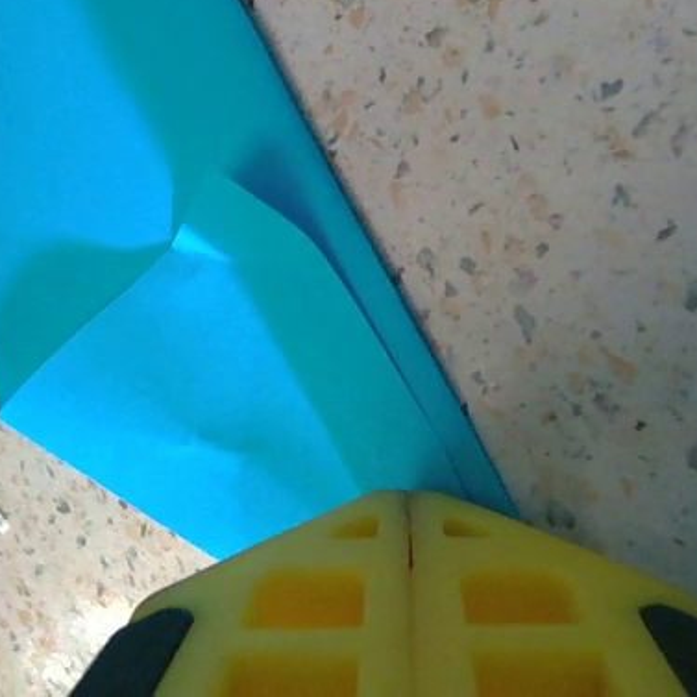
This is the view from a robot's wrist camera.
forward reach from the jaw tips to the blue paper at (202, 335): 27 millimeters
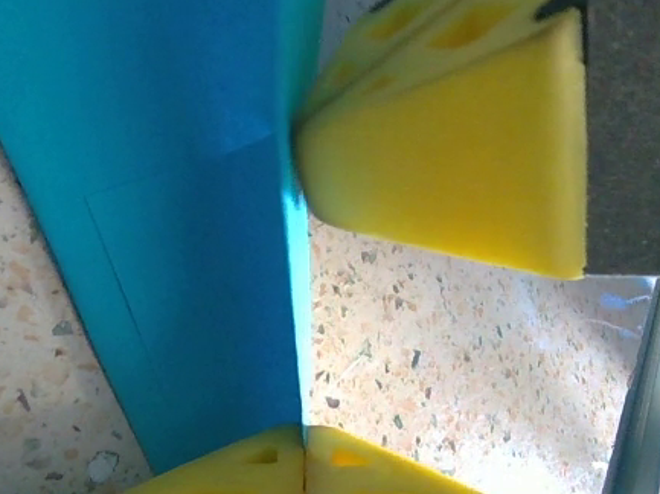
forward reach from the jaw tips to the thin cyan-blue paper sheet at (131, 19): 24 millimeters
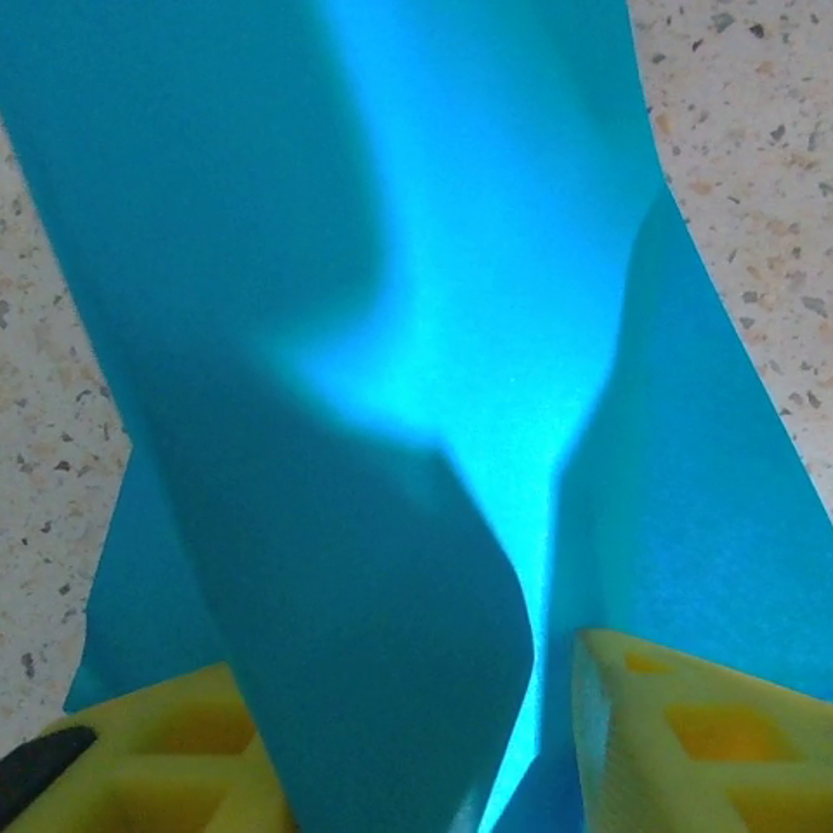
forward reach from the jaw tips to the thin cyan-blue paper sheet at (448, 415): 20 millimeters
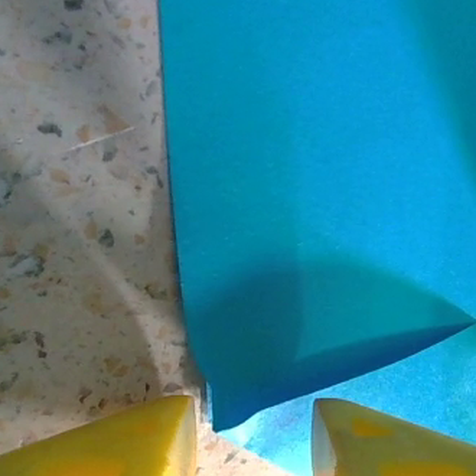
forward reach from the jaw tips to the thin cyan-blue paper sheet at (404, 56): 28 millimeters
